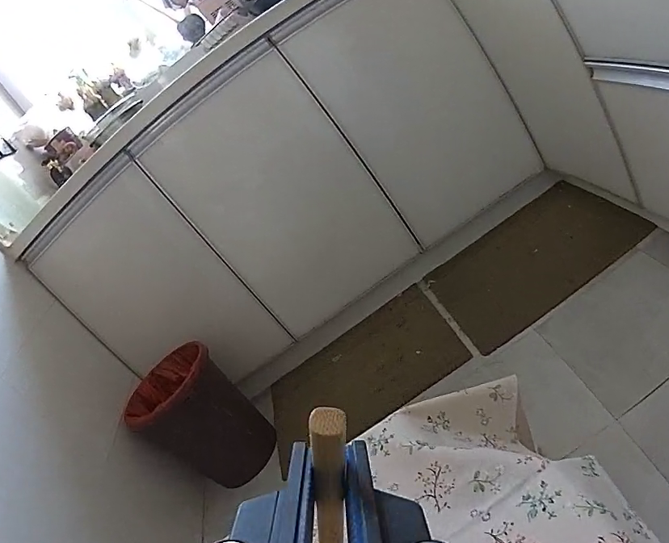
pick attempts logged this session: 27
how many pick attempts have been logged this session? 27 pick attempts
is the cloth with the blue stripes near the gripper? The cloth near the gripper has a flower print, not blue stripes.
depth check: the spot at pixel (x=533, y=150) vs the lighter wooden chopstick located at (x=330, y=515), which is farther spot at pixel (x=533, y=150)
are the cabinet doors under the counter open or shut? They're shut.
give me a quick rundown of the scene Tilted view of a room with pale cabinets under a cluttered counter by a bright window. There are brown mats and a reddish-brown bin on the grey tiled floor. A wooden stick is at the gripper in front, with a flower-patterned cloth just beyond it.
